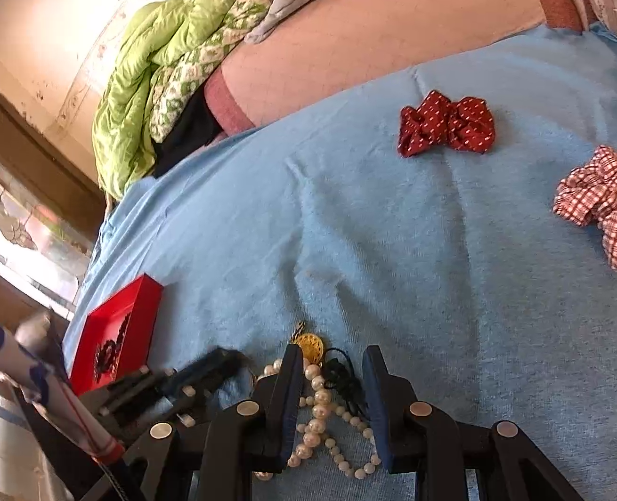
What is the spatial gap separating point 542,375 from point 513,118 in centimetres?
23.0

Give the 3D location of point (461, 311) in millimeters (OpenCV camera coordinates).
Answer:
(87, 34, 145)

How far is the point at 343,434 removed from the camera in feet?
0.451

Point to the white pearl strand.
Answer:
(319,417)

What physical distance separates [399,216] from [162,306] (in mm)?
306

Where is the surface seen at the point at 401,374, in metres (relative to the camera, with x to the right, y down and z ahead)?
(0.050, 0.068, 0.142)

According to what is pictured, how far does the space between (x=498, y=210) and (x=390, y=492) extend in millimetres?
187

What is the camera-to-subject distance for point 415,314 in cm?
16.0

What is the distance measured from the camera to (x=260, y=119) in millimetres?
556

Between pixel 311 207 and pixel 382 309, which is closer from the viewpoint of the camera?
pixel 382 309

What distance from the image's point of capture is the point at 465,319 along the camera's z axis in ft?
0.464

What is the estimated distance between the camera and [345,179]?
27.7 cm

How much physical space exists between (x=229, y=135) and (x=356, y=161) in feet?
1.496

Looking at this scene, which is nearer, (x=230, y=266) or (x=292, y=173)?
(x=230, y=266)

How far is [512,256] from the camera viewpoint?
14.4 centimetres

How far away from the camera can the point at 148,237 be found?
51.8 cm

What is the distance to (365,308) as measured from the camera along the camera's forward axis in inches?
7.15

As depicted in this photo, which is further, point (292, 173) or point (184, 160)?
point (184, 160)
